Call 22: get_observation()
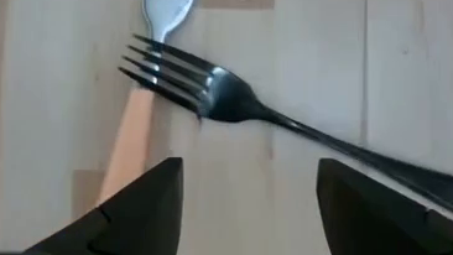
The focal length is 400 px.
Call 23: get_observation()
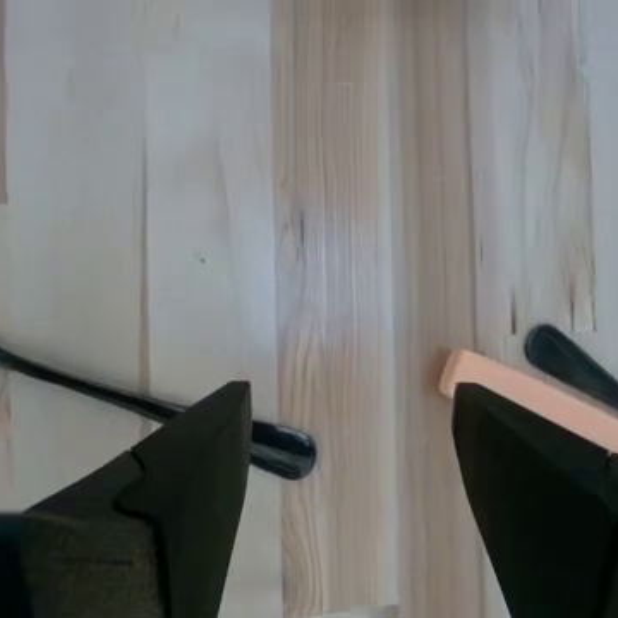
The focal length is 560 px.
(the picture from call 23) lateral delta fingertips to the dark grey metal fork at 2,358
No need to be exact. left: 11 centimeters
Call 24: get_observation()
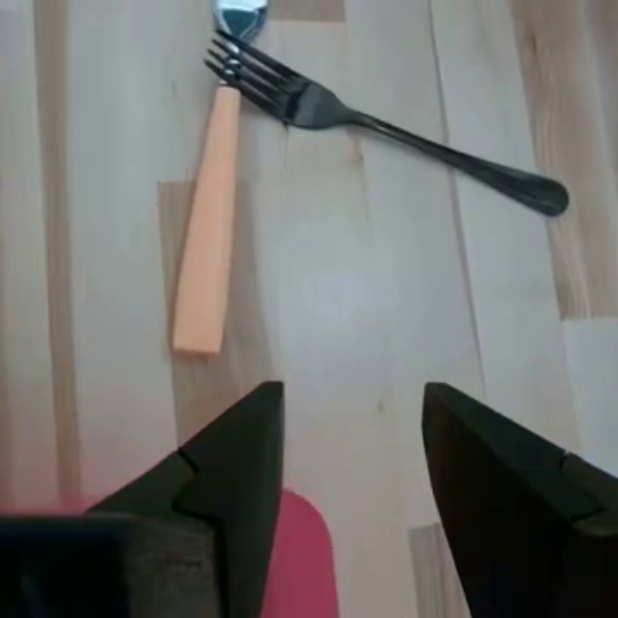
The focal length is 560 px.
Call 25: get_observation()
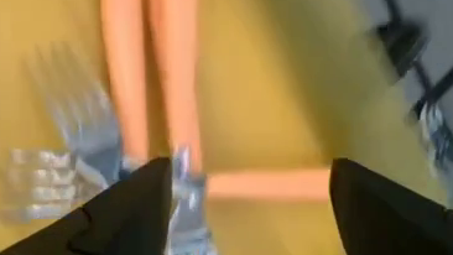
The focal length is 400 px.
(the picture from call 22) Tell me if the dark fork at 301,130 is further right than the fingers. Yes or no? yes
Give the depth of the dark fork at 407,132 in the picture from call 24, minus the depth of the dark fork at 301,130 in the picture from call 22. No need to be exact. 7 centimeters
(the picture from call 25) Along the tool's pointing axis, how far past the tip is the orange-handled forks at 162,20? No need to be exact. 10 centimeters
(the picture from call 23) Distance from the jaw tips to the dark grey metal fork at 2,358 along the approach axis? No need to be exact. 6 centimeters
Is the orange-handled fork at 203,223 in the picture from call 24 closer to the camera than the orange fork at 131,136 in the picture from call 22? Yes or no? no
